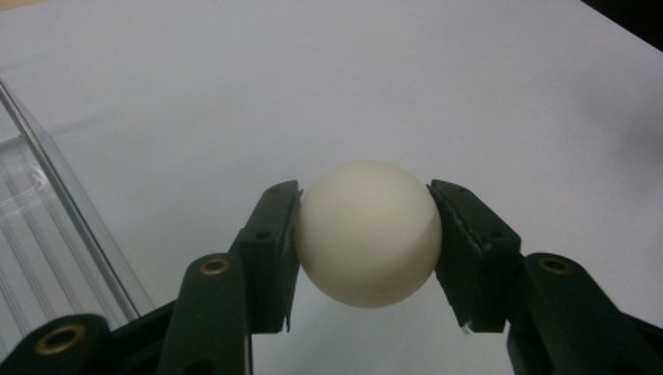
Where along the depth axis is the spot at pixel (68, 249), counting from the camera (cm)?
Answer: 17.8
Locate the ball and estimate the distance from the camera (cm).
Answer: (366, 233), 6.7 cm
